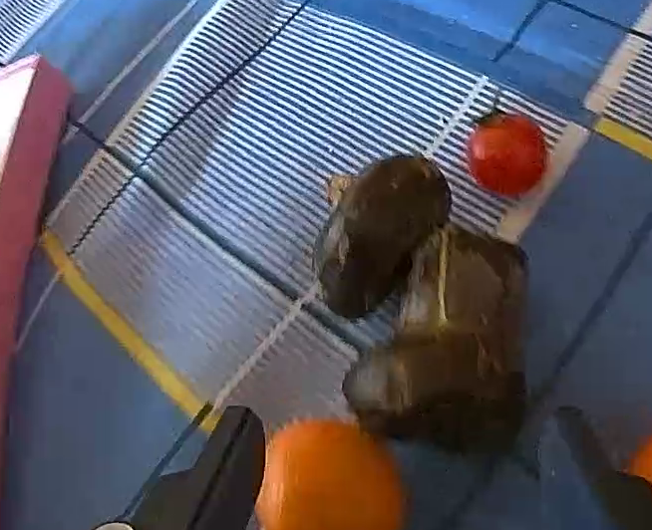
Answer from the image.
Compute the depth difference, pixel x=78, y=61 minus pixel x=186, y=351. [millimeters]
108
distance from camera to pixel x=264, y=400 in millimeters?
185
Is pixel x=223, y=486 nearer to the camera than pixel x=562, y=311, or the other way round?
pixel x=223, y=486
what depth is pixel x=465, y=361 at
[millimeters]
137
